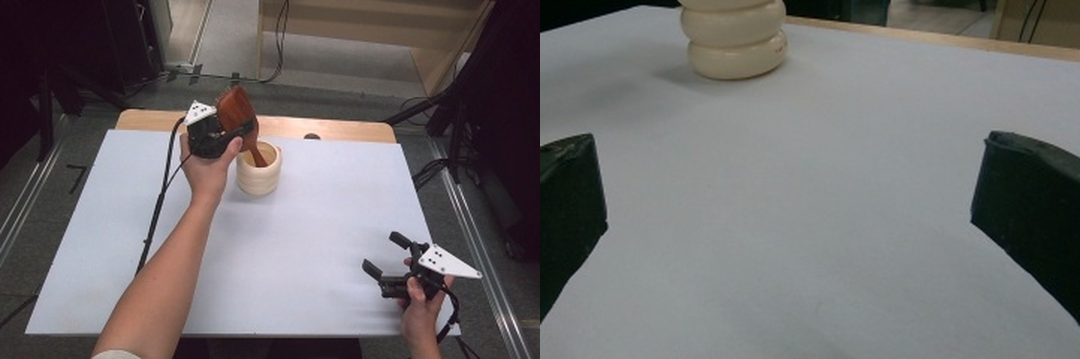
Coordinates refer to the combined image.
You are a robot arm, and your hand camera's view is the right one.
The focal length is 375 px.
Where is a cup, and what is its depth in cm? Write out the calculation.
Position in the image: (737, 19)
Edges: (681, 12), (785, 15)
Size in the image = sqrt((785 - 681)^2 + (15 - 12)^2) = 104 px
Real size ≈ 9.8 cm
Distance from the camera = focal length * real size / size in the image = 375 * 9.8 / 104 = 35.3 cm
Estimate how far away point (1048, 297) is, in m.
0.15
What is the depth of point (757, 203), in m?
0.21
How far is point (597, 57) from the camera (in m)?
0.48
